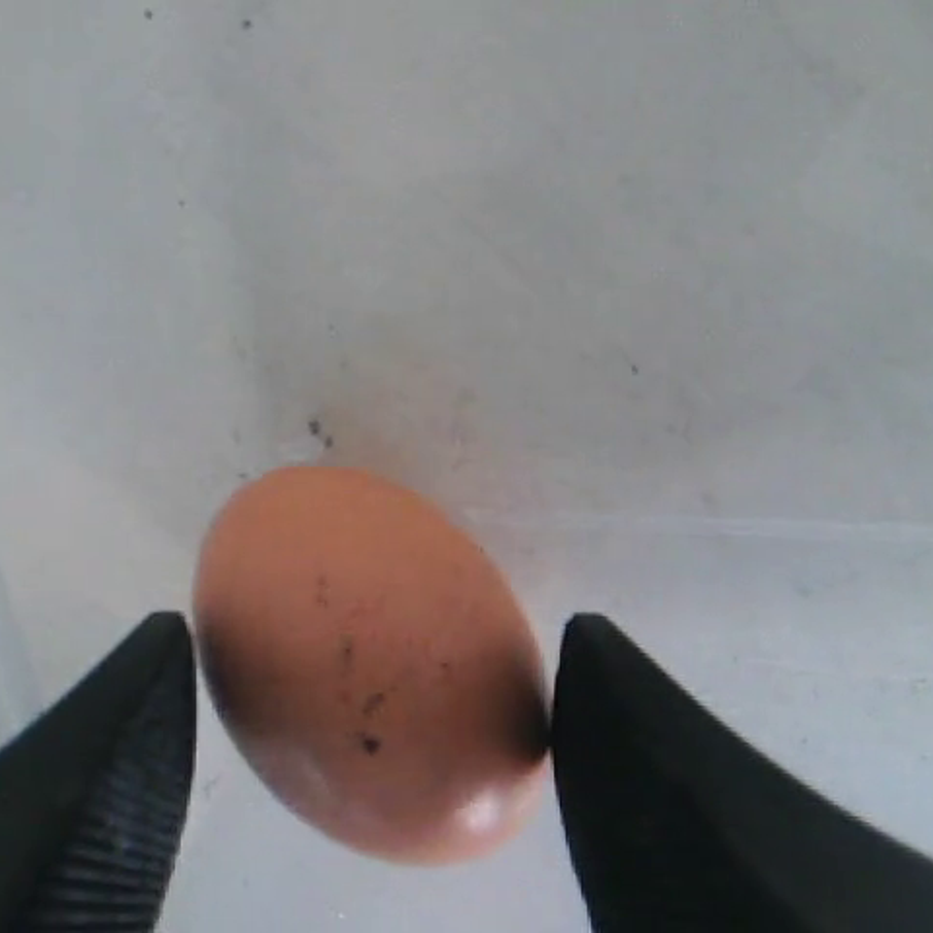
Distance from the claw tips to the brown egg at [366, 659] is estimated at 0.008 m.
